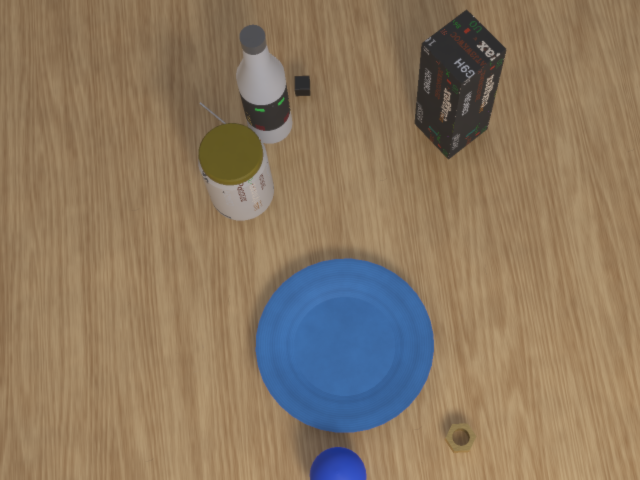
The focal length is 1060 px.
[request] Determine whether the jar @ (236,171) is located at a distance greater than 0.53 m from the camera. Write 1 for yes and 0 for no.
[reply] 1
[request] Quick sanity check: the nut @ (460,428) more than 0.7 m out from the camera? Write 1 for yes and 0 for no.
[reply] 1
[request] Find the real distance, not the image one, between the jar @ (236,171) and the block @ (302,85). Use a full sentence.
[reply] The direct distance between the jar @ (236,171) and the block @ (302,85) works out to 0.22 m.
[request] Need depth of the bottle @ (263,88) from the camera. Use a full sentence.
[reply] From the viewpoint of this photo, the bottle @ (263,88) is 1.29 m away.
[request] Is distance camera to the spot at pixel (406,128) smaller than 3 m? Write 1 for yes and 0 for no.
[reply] 1
